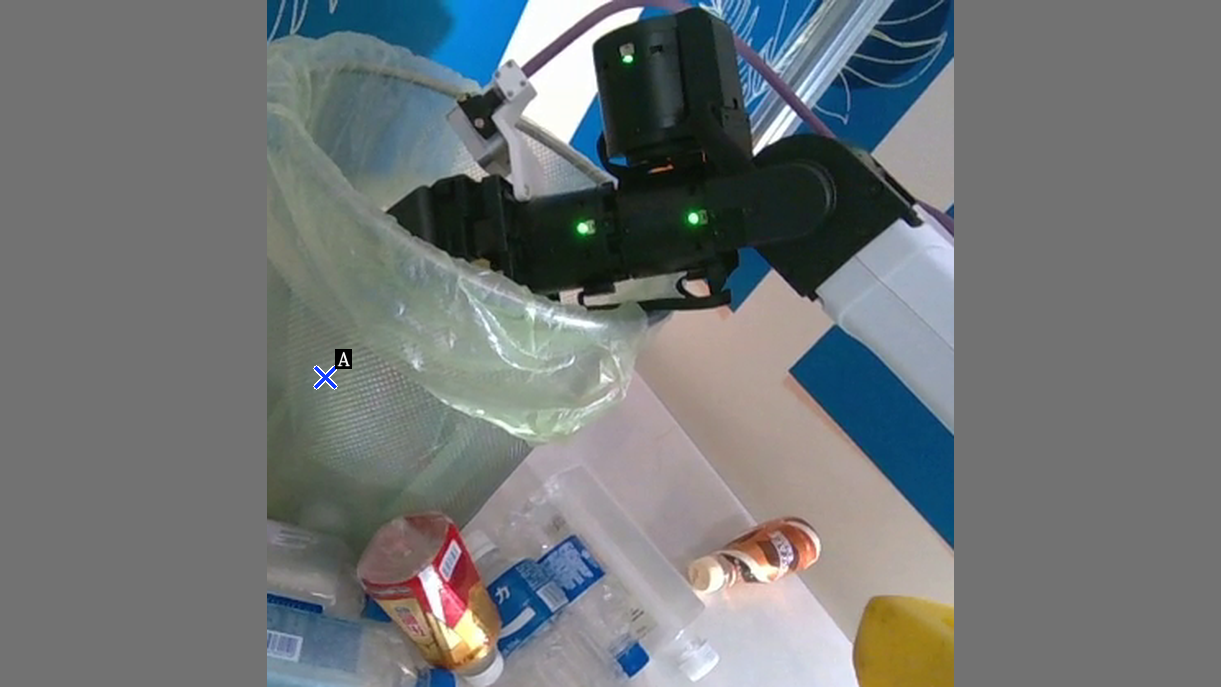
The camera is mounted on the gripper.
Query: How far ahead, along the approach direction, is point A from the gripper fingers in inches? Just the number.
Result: 10.2
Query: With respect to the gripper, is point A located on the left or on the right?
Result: left
